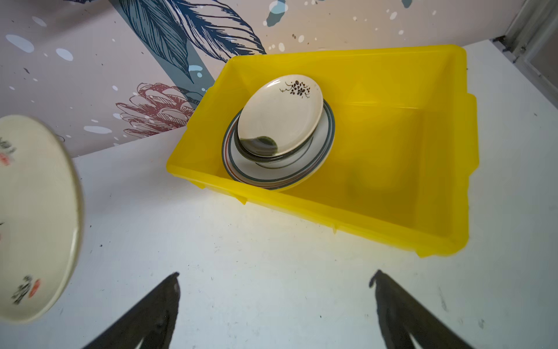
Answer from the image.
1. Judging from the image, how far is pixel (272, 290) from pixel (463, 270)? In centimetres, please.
Somewhere around 22.9 centimeters.
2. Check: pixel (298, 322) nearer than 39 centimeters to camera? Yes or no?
Yes.
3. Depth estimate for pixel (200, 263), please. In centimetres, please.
31.8 centimeters.
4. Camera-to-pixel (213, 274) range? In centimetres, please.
The camera is 30.3 centimeters from pixel (213, 274).
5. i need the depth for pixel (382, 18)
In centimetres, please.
Somewhere near 33.9 centimeters.
